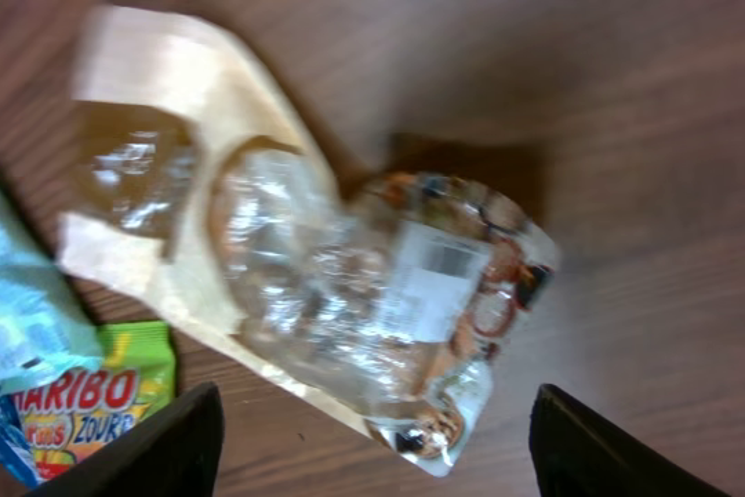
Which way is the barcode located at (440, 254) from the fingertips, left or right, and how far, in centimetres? Right: 2.5 cm
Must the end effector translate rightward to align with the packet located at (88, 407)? No
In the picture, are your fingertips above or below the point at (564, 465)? Above
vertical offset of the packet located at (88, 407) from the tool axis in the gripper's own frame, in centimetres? Down: 12.2 cm
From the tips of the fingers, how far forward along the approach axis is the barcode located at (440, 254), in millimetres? Around 83 mm
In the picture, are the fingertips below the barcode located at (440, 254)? Yes
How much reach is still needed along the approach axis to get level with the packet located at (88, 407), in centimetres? Around 12.4 cm
